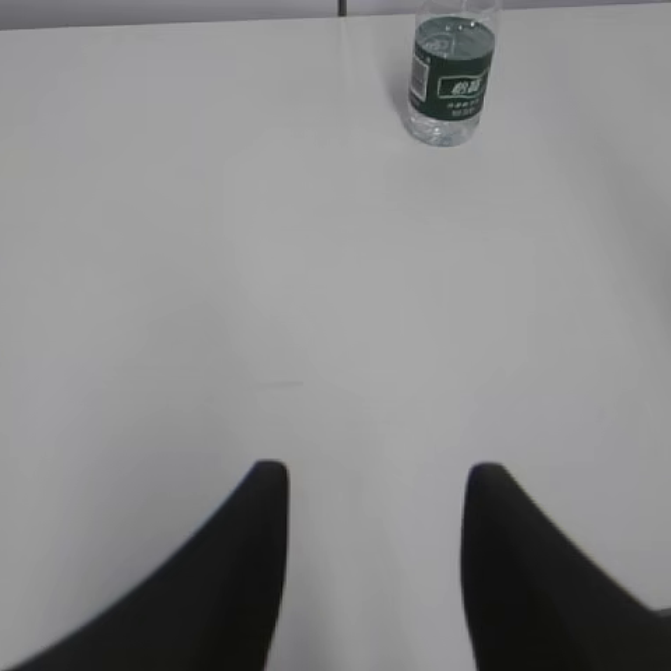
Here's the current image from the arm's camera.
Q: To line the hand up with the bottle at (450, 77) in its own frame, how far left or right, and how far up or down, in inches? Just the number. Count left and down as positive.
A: [-2.1, -2.0]
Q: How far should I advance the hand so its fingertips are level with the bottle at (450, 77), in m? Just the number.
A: 0.440
